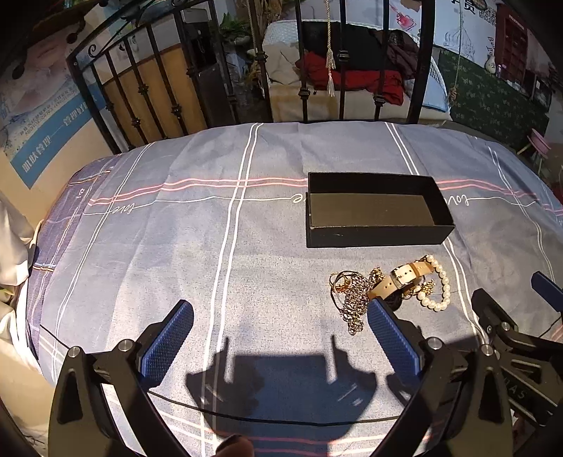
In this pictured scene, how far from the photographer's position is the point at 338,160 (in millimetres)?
351

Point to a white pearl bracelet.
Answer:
(440,284)

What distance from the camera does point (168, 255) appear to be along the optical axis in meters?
0.267

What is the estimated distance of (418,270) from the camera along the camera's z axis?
0.174 m

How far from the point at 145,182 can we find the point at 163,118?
1.521ft

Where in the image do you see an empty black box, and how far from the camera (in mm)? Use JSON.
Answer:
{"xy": [376, 212], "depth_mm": 287}

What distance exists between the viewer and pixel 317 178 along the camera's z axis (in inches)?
11.51

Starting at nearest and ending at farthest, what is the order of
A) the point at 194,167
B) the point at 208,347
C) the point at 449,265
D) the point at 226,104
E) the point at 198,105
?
the point at 208,347, the point at 449,265, the point at 194,167, the point at 198,105, the point at 226,104

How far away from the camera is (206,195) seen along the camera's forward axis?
32.7 centimetres

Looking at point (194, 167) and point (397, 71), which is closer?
point (194, 167)

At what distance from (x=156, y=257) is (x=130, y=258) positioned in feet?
0.179

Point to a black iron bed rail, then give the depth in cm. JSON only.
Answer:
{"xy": [261, 57], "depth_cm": 43.6}

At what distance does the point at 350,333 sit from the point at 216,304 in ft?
0.492

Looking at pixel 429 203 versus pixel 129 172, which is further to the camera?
pixel 129 172

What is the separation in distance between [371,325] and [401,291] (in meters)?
0.137

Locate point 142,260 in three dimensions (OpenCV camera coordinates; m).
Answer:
(-0.200, 0.034, 0.265)

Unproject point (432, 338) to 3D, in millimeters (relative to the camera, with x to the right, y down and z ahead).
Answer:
(60, 40, 63)

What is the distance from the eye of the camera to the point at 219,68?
964 mm

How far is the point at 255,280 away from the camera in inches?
9.61

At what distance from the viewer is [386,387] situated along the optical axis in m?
0.157

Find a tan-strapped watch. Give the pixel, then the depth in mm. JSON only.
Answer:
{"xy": [404, 277], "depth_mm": 173}
